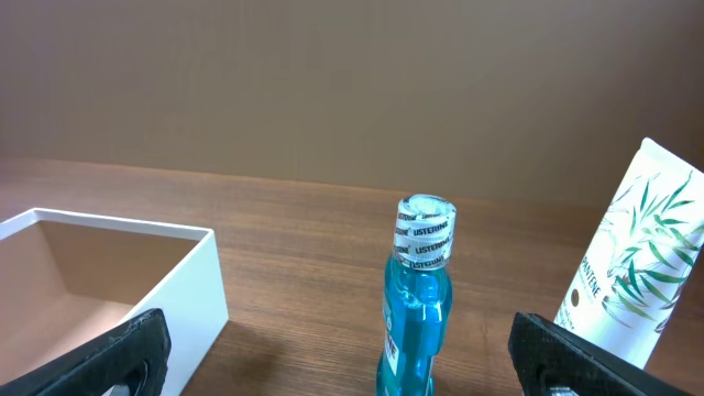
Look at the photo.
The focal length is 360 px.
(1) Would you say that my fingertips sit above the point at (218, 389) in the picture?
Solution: Yes.
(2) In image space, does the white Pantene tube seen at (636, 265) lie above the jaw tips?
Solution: Yes.
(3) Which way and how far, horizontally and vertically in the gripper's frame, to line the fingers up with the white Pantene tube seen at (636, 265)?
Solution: Shift 12.5 cm to the right and 2.0 cm down.
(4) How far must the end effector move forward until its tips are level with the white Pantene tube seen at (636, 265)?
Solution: Something like 5.7 cm.
